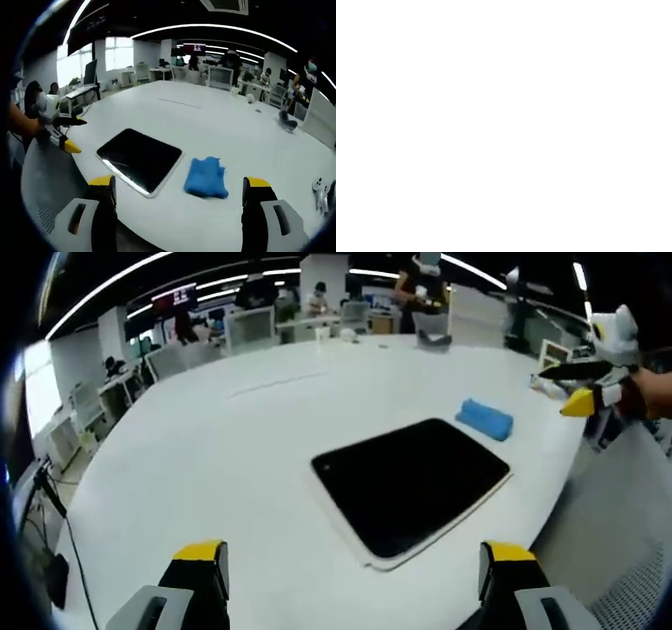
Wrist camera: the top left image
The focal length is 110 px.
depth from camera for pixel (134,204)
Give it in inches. roughly 6.9 inches
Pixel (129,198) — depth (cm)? roughly 18.5 centimetres
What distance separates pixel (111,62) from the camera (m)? roughly 3.889 metres
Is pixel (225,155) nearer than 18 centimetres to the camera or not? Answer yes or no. no
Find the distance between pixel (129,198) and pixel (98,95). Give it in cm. roughly 111.3 centimetres
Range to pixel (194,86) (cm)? roughly 105.5 centimetres
